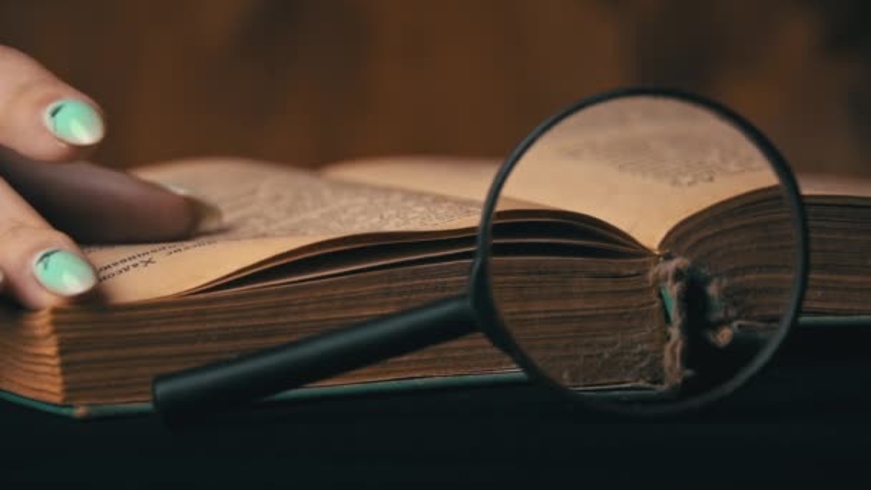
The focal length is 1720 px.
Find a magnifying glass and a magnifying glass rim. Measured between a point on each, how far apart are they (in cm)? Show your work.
Magnifying glass: at (600, 277), depth ≈ 44.7 cm
Magnifying glass rim: at (638, 404), depth ≈ 43.1 cm
Offset in the image plane ≈ 3.3 cm
Depth offset = 44.7 - 43.1 = 1.6 cm
Straight-line distance = √(offset in the image plane² + depth offset²) = √(3.3² + 1.6²) = 3.7 cm
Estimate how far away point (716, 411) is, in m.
0.431
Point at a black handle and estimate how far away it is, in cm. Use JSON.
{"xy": [307, 358], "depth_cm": 41.5}
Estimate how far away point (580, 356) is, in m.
0.438
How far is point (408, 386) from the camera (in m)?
0.448
